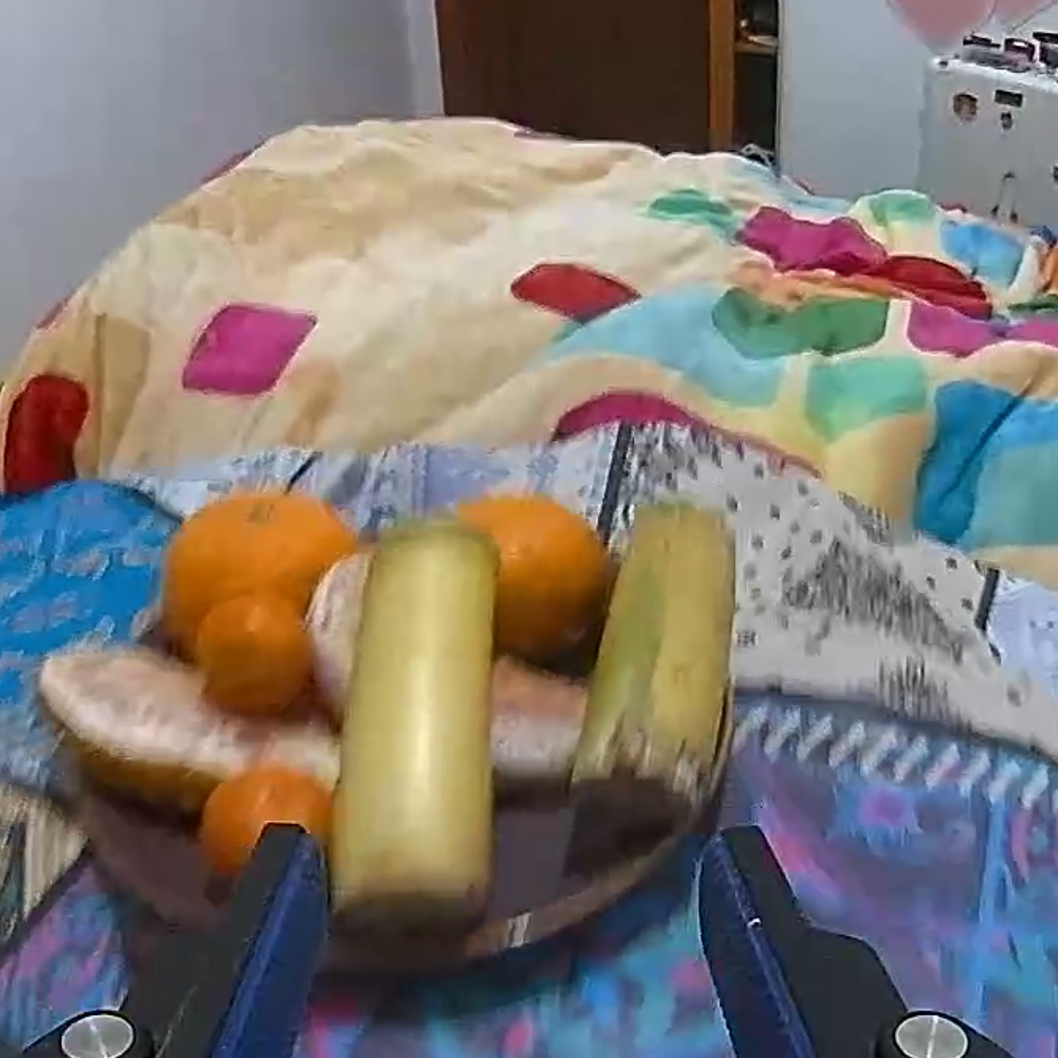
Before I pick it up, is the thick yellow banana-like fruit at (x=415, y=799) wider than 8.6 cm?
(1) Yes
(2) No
2
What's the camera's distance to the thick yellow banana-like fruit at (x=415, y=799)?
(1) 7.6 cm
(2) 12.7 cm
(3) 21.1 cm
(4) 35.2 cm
3
